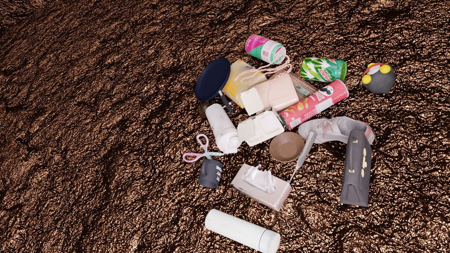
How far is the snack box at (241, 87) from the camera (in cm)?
128.1
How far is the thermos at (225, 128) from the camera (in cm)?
119.7
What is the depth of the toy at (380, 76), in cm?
105.9
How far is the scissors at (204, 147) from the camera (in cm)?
121.9
